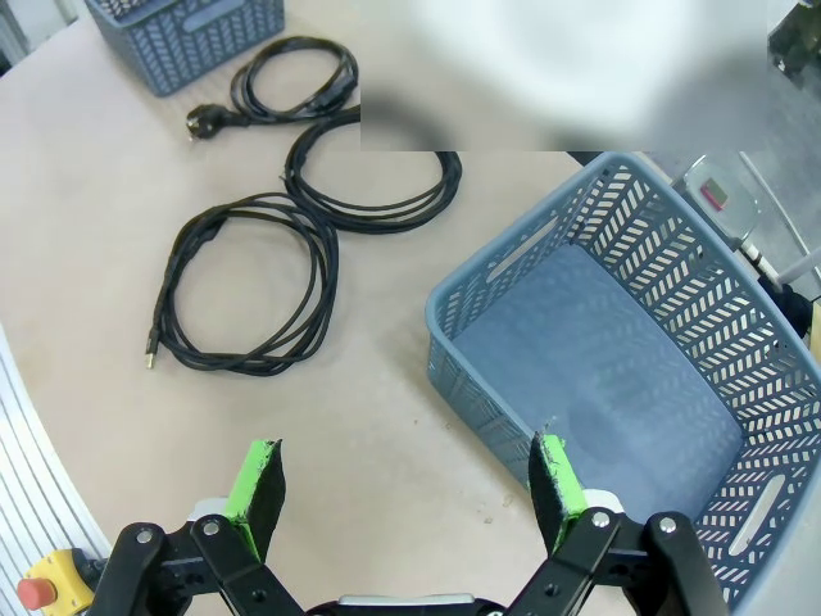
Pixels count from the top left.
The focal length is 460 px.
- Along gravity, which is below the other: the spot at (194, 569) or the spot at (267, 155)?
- The spot at (267, 155) is lower.
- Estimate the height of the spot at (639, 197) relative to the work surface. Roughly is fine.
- Its height is 100 mm.
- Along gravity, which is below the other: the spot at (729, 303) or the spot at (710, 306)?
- It's the spot at (710, 306).
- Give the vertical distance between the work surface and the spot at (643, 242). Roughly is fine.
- It's 65 mm up.
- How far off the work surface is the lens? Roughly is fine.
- It's 371 mm up.
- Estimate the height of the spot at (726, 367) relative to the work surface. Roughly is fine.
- It's 41 mm up.
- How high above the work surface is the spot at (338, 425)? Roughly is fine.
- Its height is 0 mm.
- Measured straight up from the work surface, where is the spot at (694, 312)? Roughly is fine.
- It's 53 mm up.
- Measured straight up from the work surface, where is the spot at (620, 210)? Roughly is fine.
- Its height is 74 mm.
